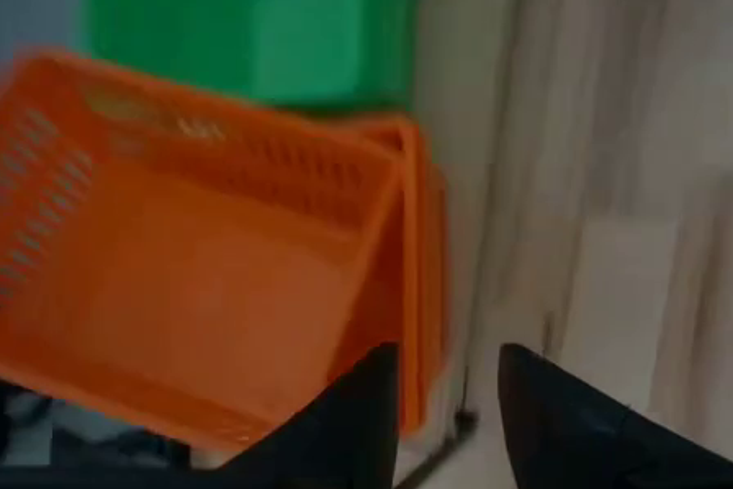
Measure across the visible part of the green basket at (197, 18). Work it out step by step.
Actual size: about 14.9 cm
Edge pixels: (89, 46), (411, 46)
Apparent size = 411 - 89 = 322 px
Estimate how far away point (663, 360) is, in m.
0.245
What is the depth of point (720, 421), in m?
0.236
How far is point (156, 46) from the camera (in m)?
0.263
